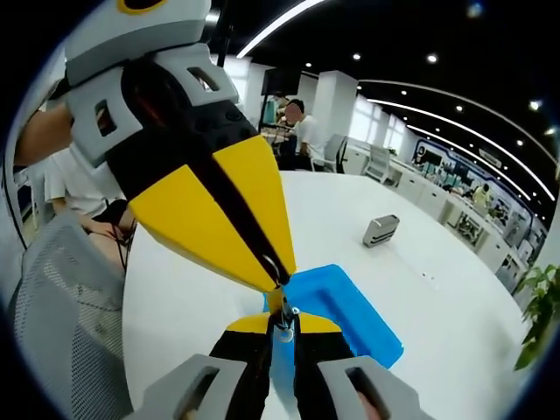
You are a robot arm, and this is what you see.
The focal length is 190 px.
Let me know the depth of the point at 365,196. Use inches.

I'd estimate 29 inches.

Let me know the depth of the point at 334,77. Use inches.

I'd estimate 107 inches.

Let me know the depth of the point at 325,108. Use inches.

I'd estimate 123 inches.

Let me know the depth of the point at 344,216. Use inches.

I'd estimate 21 inches.

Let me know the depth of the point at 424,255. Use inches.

I'd estimate 17 inches.

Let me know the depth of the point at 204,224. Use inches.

I'd estimate 2 inches.

